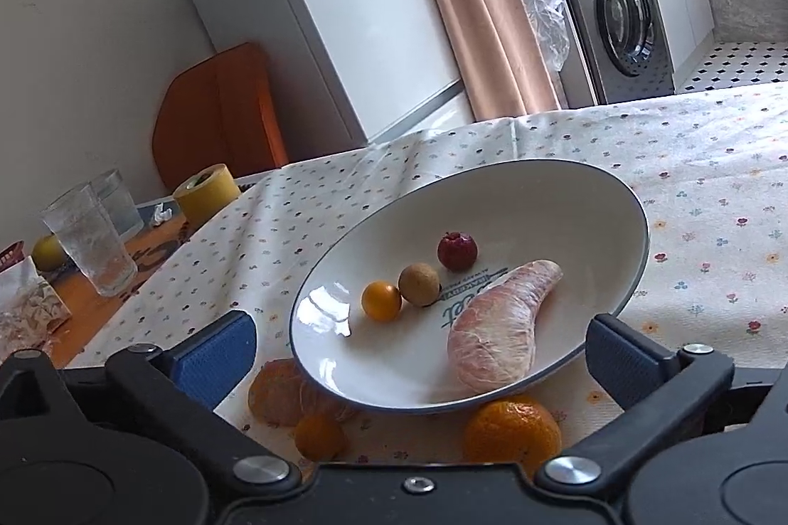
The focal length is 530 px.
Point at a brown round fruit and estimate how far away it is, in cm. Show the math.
Pixel: (420, 286)
Opposite edges: (400, 274), (439, 293)
Size in the image = √((439 - 400)² + (293 - 274)²) = 43 px
Real size ≈ 2.5 cm
Depth = focal length · real size / size in the image = 530 · 2.5 / 43 = 30.8 cm
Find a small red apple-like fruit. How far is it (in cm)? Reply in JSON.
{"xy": [456, 247], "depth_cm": 32.2}
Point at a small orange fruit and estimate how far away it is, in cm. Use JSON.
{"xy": [321, 440], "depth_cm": 22.8}
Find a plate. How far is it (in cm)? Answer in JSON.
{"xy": [574, 215], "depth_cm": 30.5}
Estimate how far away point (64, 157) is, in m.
1.135
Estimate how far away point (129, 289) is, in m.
0.529
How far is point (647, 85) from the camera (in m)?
1.818
